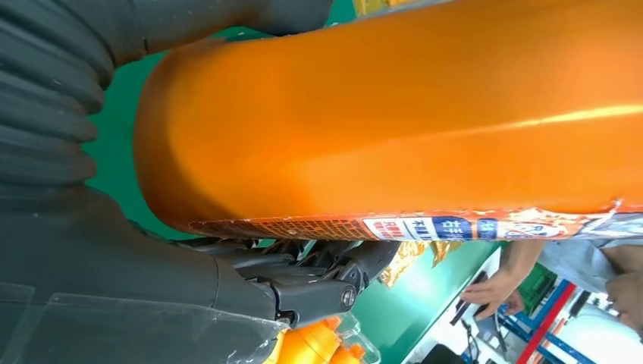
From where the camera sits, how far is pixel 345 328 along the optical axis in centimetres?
37.4

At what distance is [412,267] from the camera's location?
1.731ft

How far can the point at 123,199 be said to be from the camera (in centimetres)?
20.9

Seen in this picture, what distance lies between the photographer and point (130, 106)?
7.41 inches
